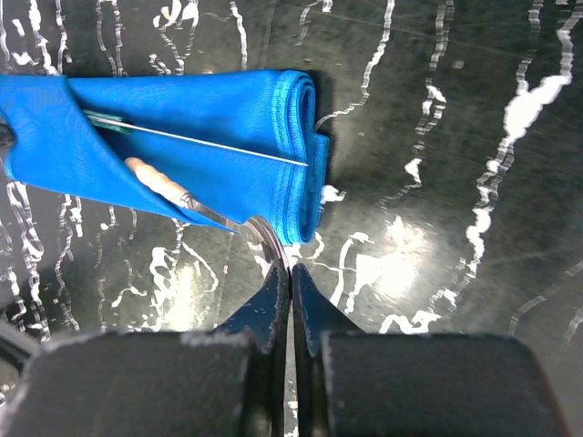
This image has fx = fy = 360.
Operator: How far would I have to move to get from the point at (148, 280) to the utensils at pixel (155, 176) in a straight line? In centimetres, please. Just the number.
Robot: 11.6
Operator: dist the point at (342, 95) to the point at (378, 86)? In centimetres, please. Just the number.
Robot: 1.8
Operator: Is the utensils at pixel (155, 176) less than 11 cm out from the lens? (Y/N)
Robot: N
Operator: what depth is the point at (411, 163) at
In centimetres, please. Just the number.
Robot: 17.5
